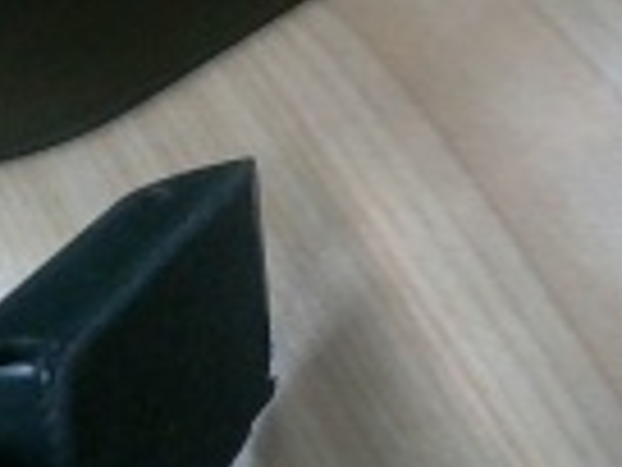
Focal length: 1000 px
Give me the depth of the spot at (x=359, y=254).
113 millimetres
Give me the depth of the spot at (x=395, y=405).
105 millimetres
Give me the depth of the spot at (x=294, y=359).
110 millimetres
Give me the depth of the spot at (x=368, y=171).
117 millimetres
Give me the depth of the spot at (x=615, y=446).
97 millimetres
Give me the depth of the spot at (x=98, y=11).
112 millimetres
